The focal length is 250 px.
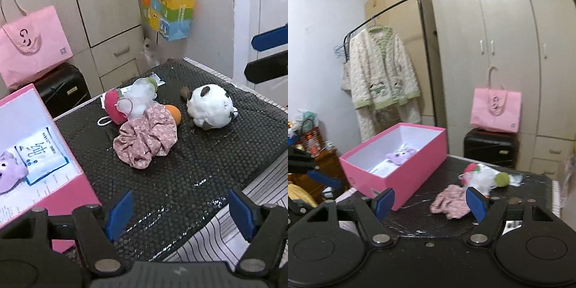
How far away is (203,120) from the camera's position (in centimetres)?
39.9

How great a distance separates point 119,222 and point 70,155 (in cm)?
18.8

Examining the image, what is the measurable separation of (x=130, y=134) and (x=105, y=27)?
3.248 feet

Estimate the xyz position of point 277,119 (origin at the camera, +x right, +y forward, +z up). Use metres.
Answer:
(0.239, 0.397, 0.044)

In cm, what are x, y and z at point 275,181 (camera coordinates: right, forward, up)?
(20.4, 34.7, -6.1)

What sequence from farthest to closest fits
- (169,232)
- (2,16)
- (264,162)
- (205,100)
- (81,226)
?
1. (2,16)
2. (205,100)
3. (264,162)
4. (169,232)
5. (81,226)

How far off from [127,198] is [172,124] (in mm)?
278

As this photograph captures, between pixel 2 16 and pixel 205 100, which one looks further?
pixel 2 16

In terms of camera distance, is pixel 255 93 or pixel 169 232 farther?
pixel 255 93

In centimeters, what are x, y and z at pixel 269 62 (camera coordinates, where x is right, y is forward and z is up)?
(9.4, 16.2, 6.2)

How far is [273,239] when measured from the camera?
6.8 centimetres

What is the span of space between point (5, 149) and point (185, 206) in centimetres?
38.6

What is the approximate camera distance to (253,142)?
373 mm

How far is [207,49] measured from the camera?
0.991m

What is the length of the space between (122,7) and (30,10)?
0.504 meters

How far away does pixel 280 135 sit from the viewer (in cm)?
37.1

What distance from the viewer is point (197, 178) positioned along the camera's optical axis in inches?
13.88

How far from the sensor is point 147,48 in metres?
1.312

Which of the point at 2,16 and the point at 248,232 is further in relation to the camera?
the point at 2,16

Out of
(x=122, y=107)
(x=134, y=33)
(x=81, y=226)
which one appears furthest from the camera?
(x=134, y=33)

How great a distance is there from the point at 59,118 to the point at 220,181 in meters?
0.372

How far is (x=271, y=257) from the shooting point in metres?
0.058

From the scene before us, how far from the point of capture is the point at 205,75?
549mm
